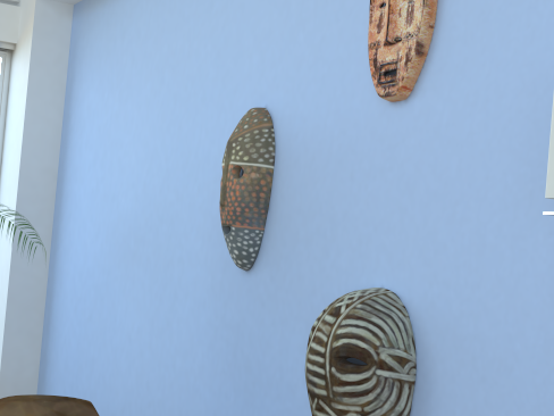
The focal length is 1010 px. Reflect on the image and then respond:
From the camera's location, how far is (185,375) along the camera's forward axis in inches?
144

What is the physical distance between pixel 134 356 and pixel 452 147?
2097 millimetres

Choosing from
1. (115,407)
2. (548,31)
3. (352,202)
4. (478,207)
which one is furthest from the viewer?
(115,407)

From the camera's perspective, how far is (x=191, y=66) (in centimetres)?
388

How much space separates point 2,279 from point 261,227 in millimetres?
2508

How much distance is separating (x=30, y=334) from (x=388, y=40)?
3245mm

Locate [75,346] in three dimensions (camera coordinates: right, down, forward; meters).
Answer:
(-0.95, 0.65, 4.78)

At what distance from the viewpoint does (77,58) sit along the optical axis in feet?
17.0

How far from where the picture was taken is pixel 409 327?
249cm

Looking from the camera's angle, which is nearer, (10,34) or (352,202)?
(352,202)

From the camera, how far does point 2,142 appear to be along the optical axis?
557cm

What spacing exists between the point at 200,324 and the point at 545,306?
5.64ft

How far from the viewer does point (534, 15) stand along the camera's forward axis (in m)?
2.22

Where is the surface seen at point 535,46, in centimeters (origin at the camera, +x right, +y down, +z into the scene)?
(57, -36, 221)

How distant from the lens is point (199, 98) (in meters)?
3.79

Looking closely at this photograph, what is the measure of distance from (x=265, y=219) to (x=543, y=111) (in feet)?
4.10

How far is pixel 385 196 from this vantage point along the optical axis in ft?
8.72

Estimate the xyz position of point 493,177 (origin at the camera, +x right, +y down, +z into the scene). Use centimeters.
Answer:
(49, -7, 229)

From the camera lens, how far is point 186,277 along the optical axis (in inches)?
147

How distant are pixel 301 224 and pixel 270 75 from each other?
1.84 feet

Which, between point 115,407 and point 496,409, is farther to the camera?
point 115,407

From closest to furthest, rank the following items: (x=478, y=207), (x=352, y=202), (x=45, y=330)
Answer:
(x=478, y=207), (x=352, y=202), (x=45, y=330)

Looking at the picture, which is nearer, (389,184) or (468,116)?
(468,116)
